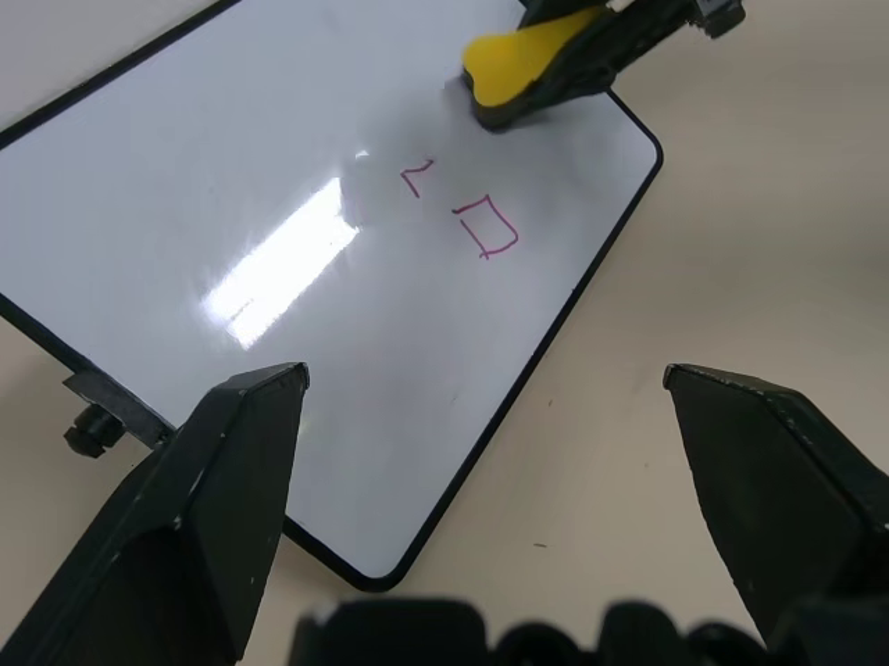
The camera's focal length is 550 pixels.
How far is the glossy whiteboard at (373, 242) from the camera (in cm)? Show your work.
True size ≈ 17.9 cm
Endpoints: (151, 58), (524, 368)
Size in pixels = sqrt((524 - 151)^2 + (368 - 58)^2) = 485 px
Distance = focal length * true size / size in pixels = 550 * 17.9 / 485 = 20.3 cm
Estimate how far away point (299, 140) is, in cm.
20.9
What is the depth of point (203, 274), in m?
0.176
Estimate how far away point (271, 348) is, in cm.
18.4
